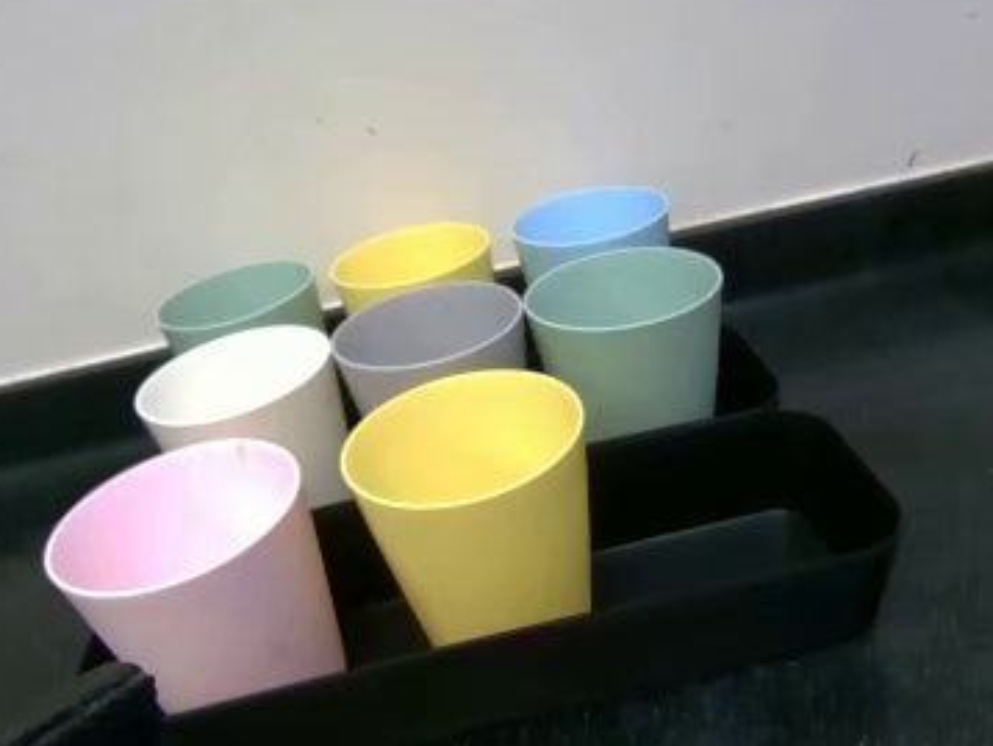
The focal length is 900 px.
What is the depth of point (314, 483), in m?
0.349
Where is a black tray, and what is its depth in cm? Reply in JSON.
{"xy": [741, 508], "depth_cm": 34.5}
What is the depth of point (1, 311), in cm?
47.3
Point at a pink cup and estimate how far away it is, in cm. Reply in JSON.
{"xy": [162, 525], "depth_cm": 28.5}
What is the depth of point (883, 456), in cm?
37.3
